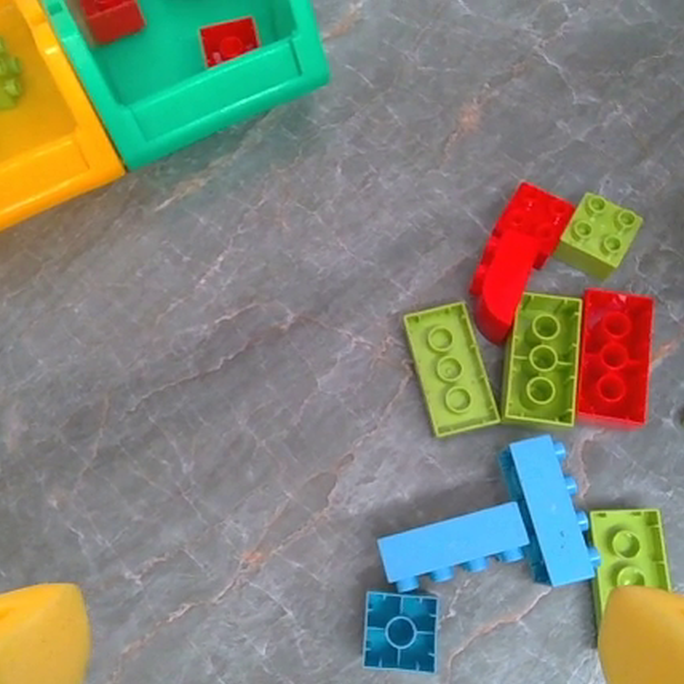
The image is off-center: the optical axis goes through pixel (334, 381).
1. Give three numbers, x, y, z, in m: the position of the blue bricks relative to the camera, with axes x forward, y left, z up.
(0.271, -0.073, -0.066)
